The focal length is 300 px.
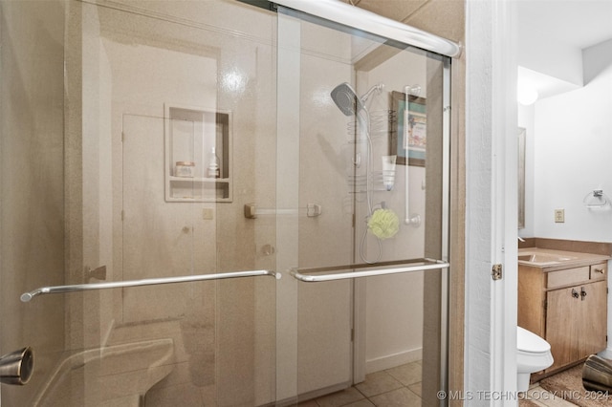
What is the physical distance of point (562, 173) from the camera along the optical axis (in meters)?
2.23

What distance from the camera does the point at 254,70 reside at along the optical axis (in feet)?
4.57

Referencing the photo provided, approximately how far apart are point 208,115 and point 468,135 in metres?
1.07

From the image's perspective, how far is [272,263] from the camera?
4.15 ft

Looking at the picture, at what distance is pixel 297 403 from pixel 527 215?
238 cm

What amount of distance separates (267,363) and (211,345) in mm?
268

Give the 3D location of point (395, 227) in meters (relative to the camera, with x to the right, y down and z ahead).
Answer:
(0.35, 0.10, 1.20)

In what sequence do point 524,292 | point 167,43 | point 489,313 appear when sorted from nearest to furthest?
1. point 489,313
2. point 167,43
3. point 524,292

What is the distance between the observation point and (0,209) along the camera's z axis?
0.79 meters

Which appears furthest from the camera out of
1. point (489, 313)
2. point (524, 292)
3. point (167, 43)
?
point (524, 292)

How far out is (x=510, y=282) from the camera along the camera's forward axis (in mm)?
1065

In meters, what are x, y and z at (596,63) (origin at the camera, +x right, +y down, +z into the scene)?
(1.91, -0.92, 2.00)

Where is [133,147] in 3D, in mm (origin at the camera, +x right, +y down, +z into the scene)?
(-705, -228, 1241)

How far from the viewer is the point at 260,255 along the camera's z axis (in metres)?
1.34

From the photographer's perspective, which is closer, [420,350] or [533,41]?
[420,350]

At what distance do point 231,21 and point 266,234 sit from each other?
99 cm

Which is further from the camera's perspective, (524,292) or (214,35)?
(524,292)

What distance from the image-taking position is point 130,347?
1.23 m

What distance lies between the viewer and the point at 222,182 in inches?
54.5

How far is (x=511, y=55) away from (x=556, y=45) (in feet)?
4.90

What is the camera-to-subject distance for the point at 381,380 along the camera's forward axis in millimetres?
1180

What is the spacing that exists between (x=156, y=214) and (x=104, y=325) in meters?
0.47

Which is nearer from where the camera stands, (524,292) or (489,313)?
(489,313)
